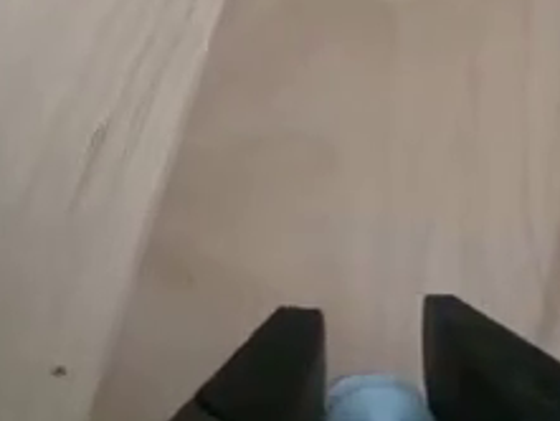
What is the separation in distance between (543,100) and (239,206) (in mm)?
57

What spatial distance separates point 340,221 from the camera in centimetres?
14.0

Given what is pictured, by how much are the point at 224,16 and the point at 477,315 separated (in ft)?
0.25

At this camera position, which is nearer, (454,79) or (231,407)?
(231,407)

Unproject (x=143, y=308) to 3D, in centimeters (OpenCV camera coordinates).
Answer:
(-2.3, 1.6, 13.8)

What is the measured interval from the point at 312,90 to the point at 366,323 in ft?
0.14

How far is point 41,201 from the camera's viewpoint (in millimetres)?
142

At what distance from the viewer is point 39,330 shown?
0.451 feet

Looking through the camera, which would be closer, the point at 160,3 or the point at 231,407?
the point at 231,407

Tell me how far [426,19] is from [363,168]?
0.03 m

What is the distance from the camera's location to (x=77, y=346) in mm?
137

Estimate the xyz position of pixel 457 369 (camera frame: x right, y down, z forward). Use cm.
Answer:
(1.9, 1.7, 8.8)

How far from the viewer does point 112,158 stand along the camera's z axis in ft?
0.47

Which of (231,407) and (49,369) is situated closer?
(231,407)

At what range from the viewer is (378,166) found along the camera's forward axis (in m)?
0.14

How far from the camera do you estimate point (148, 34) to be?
0.485 ft

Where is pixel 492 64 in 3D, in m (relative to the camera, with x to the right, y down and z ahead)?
(0.038, -0.026, 0.146)

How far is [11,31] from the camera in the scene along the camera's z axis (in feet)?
0.49

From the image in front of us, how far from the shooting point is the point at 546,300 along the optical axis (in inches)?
5.40

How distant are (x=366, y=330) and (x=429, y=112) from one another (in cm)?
4.0

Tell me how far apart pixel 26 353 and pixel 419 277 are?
66 mm
